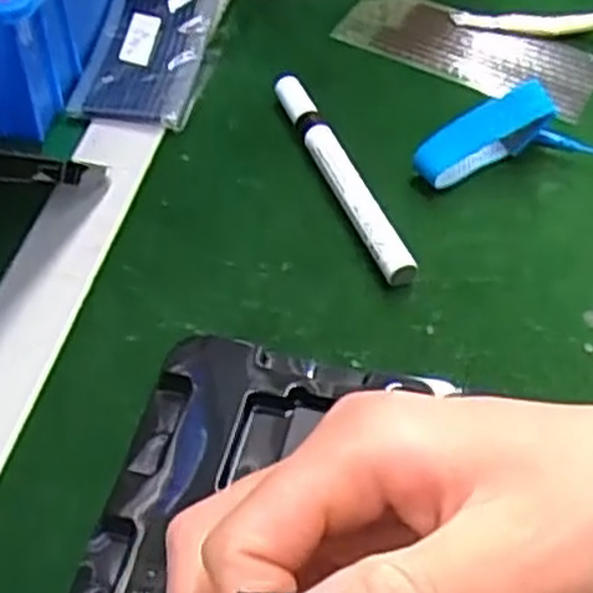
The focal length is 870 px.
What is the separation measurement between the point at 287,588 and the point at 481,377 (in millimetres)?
201

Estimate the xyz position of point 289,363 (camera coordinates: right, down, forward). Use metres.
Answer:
(-0.003, 0.027, 0.349)

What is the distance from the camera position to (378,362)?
0.374 meters

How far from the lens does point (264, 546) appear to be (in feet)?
0.616

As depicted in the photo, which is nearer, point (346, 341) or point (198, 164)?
point (346, 341)

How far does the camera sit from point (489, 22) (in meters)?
0.521

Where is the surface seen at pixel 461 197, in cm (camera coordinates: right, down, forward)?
(8.3, -5.0, 43.8)

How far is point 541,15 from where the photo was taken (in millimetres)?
514

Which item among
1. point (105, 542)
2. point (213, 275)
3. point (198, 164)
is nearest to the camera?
point (105, 542)

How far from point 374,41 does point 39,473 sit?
1.043ft

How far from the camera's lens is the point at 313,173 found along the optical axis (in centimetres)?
43.6

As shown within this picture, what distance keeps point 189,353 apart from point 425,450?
0.171 m

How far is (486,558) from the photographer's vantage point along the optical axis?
0.580ft

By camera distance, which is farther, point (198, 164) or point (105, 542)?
point (198, 164)

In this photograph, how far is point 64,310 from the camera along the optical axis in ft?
1.254

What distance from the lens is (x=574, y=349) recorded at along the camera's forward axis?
37.9cm

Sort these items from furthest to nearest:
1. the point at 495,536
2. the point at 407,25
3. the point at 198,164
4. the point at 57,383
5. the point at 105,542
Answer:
the point at 407,25 → the point at 198,164 → the point at 57,383 → the point at 105,542 → the point at 495,536

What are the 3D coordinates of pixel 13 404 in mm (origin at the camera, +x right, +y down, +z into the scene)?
(-115, 44, 351)

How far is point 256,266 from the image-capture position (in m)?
0.406

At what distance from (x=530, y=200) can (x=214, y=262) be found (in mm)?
162

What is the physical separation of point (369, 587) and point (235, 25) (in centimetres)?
40.9

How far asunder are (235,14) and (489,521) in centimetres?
40.5
